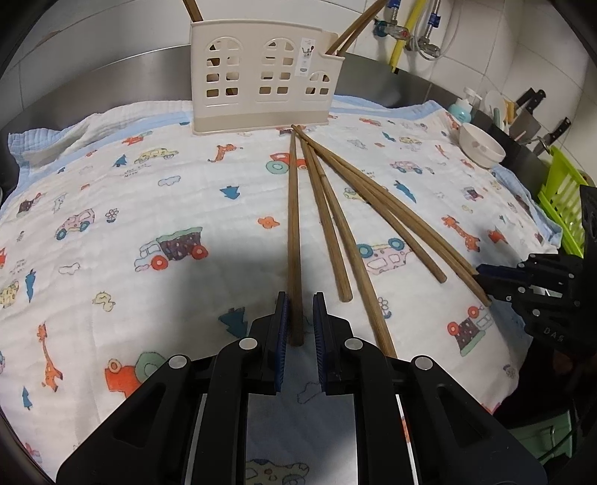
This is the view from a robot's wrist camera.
1. am i right that the point at 421,368 is further from camera than the point at 306,115
A) Yes B) No
B) No
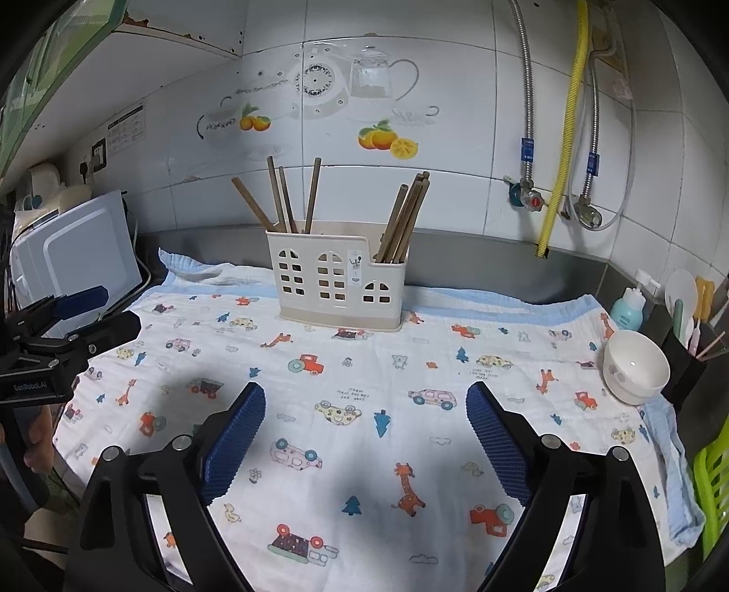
2. am i right that the point at 267,286 is further from camera than the point at 185,361
A) Yes B) No
A) Yes
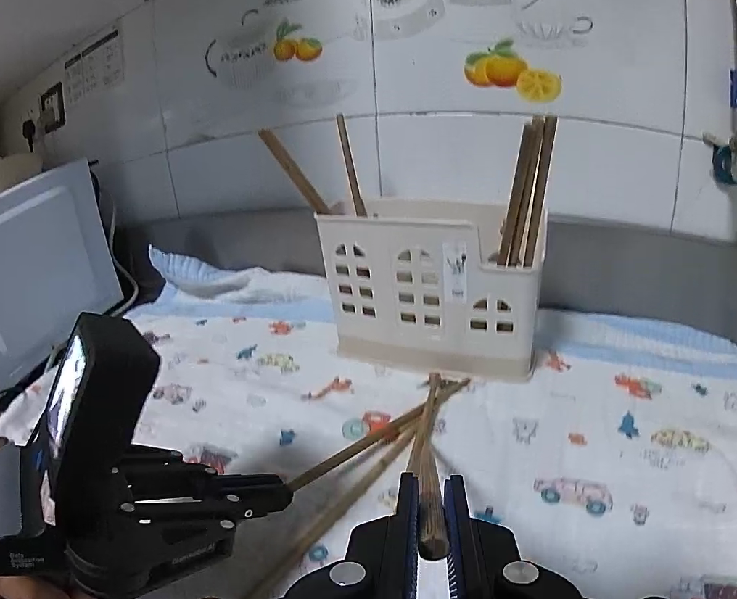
3. am i right that the point at 411,387 is further from camera than the point at 625,497
A) No B) Yes
B) Yes
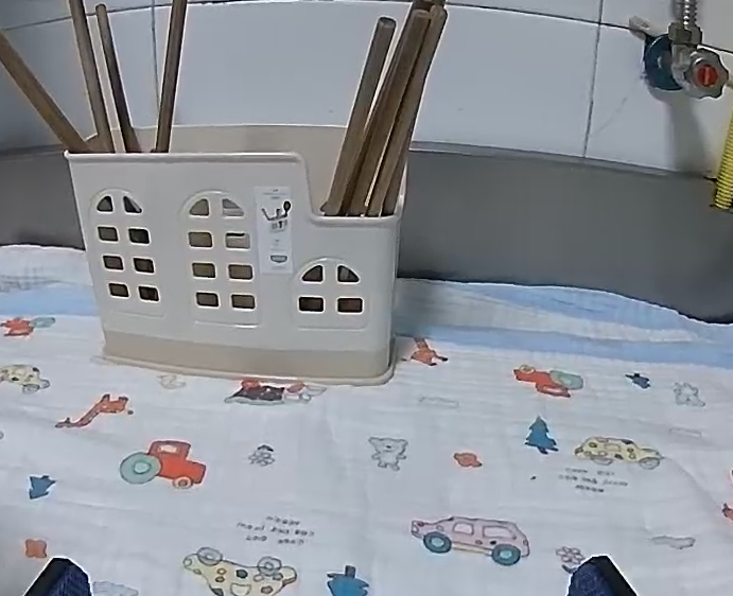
4. am i right that the point at 552,159 is further from camera than the point at 448,505
A) Yes B) No
A) Yes
